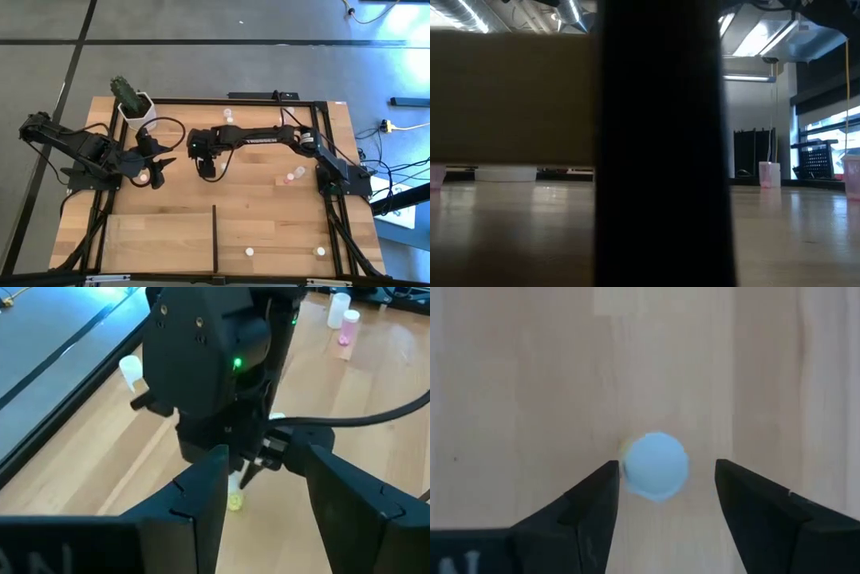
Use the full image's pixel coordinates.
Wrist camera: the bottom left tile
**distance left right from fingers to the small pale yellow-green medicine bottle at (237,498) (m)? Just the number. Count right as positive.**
-0.015

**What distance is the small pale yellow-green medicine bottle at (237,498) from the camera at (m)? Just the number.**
0.383

